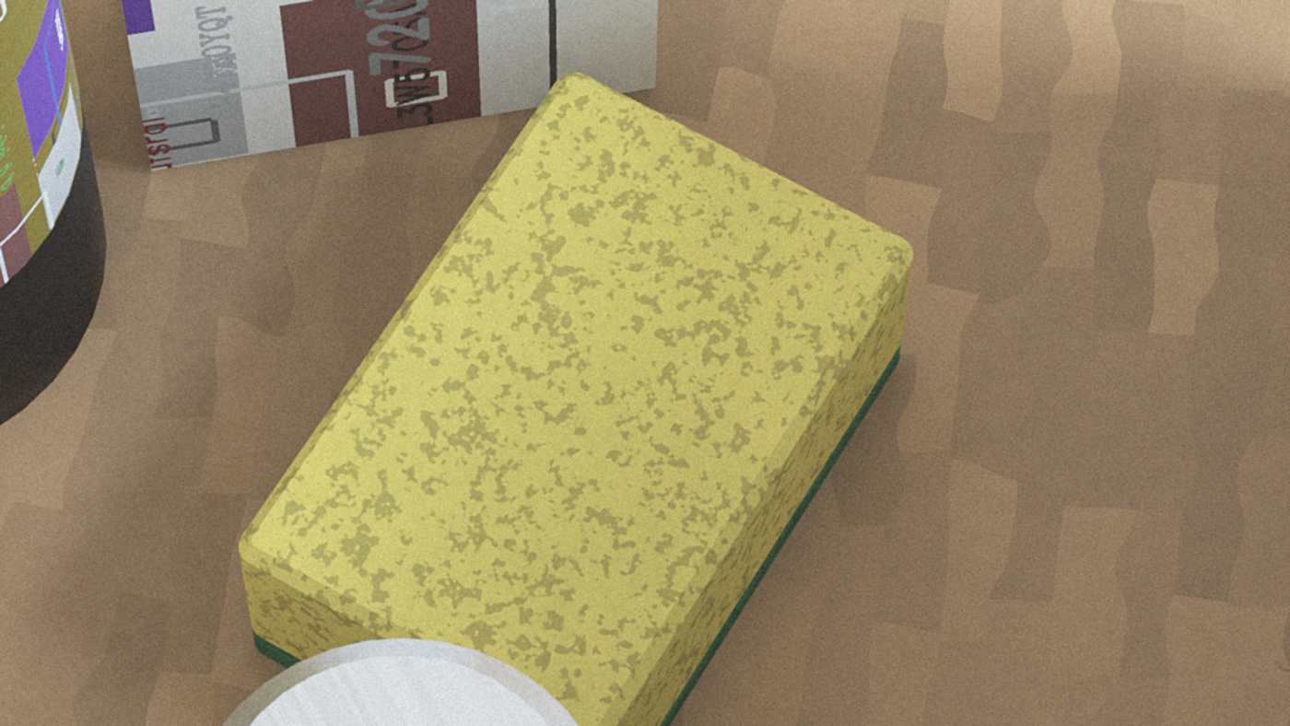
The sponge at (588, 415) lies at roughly 0.675 m from the camera.
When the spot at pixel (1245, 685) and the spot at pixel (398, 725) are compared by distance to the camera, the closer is the spot at pixel (398, 725).
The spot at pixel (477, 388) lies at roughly 0.677 m from the camera.
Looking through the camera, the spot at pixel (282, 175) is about 0.737 m away.
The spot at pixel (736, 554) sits 0.675 m from the camera.
